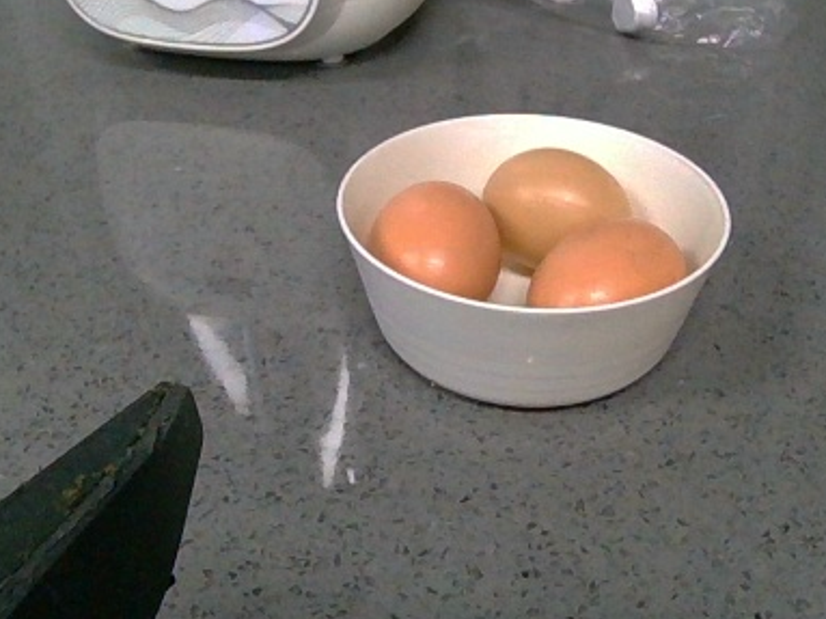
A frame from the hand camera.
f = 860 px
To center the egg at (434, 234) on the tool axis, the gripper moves 17 millimetres left and 64 millimetres down.
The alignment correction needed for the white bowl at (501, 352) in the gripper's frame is 2 millimetres right and 76 millimetres down.
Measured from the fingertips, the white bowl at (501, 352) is 129 millimetres away.
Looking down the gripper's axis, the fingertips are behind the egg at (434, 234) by 146 millimetres.
